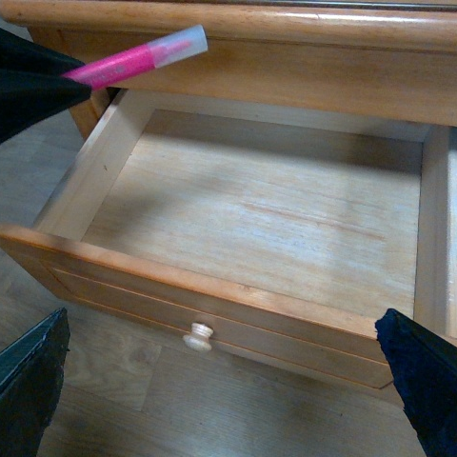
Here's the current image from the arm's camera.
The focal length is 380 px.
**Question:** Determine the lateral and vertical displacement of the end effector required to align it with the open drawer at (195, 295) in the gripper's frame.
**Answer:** Left by 0.2 cm, down by 10.0 cm.

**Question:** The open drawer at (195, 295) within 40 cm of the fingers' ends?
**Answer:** Yes.

